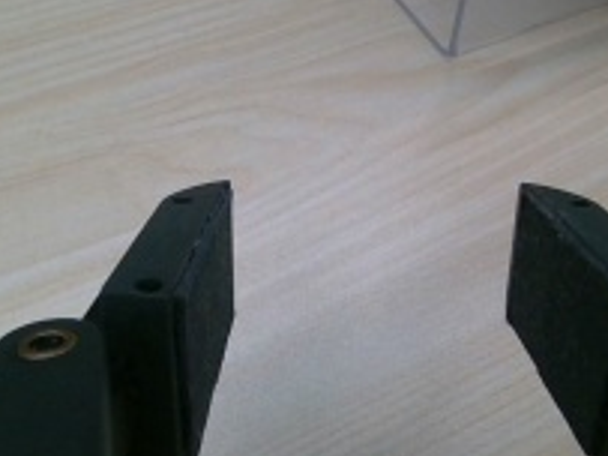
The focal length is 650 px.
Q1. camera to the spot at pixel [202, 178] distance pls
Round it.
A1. 18 centimeters

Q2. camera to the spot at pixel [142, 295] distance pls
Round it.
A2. 8 centimeters

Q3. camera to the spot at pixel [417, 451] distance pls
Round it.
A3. 14 centimeters

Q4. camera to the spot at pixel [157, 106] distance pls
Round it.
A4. 20 centimeters

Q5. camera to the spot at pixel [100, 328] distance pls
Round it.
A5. 8 centimeters

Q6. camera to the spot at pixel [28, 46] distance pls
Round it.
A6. 22 centimeters

